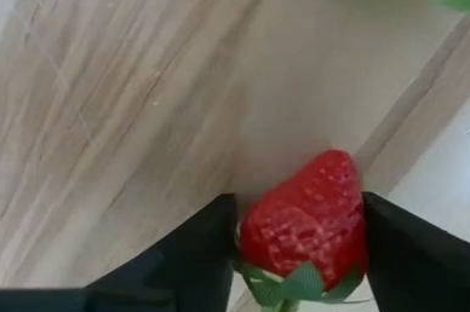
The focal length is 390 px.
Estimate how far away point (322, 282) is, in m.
0.088
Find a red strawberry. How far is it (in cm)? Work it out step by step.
Location: (304, 221)
Edge pixels: (237, 256), (367, 248)
Size in the image = √((367 - 237)² + (256 - 248)²) = 130 px
Physical size ≈ 3.1 cm
Distance = focal length · physical size / size in the image = 390 · 3.1 / 130 = 9.3 cm
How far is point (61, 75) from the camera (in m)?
0.091
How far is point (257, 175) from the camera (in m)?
0.106
